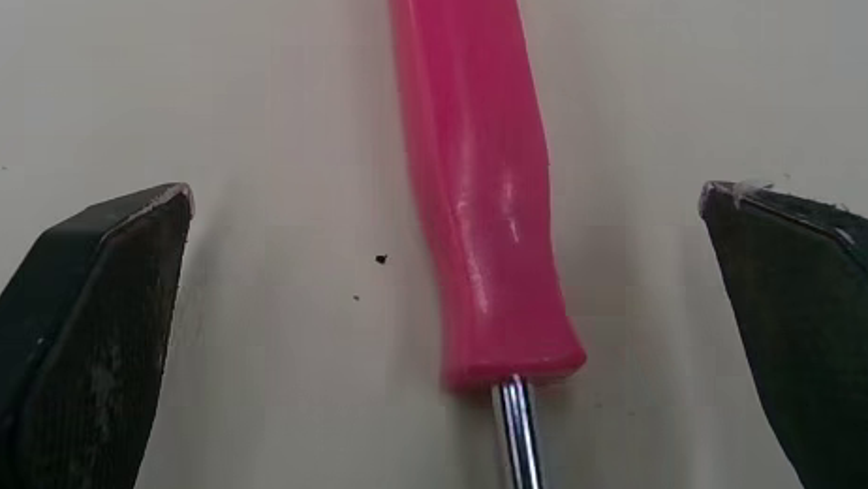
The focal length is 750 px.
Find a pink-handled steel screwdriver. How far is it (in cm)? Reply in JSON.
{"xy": [476, 192], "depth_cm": 10.5}
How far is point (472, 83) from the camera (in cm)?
11.2
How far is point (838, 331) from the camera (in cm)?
7.2
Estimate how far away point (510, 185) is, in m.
0.10
